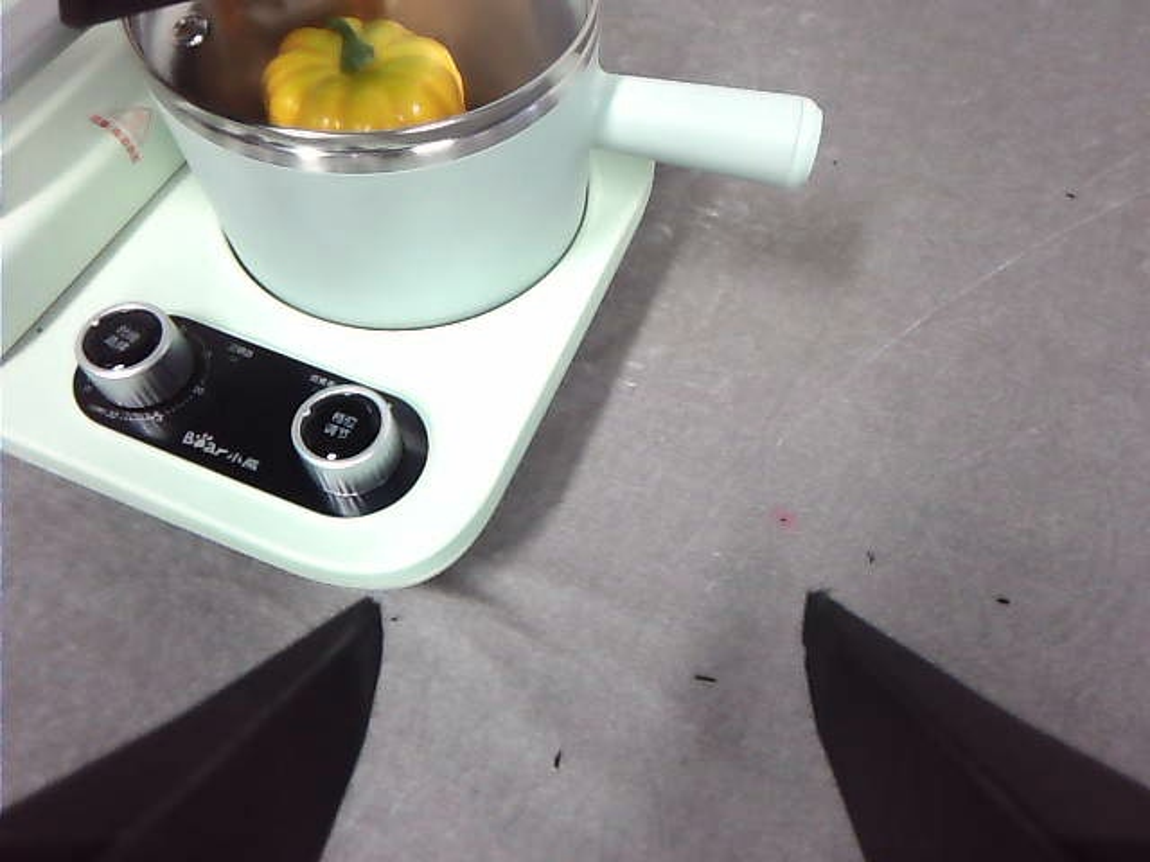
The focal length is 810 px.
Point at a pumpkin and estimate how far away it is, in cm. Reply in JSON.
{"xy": [363, 76], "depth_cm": 31.1}
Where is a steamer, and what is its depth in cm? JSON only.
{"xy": [415, 216], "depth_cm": 26.5}
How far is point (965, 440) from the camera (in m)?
0.367
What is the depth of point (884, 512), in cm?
34.7
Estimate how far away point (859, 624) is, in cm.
10.9
